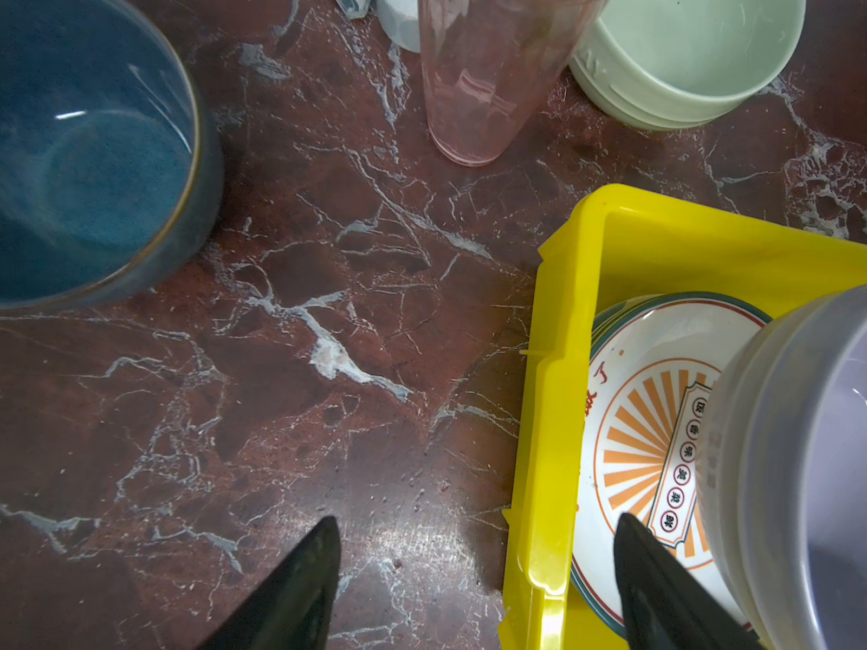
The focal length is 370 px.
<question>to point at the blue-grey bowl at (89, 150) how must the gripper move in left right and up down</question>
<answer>left by 22.3cm and up by 7.7cm</answer>
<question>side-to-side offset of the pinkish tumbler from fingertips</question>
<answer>right by 1.0cm</answer>
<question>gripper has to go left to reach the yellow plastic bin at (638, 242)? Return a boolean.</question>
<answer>false</answer>
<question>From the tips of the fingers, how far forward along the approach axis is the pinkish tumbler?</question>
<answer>around 11.2cm</answer>
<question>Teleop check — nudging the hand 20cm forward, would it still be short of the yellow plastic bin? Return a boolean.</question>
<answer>false</answer>
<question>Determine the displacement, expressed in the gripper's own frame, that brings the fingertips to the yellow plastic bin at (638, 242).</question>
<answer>right by 8.6cm, up by 3.8cm and forward by 12.6cm</answer>
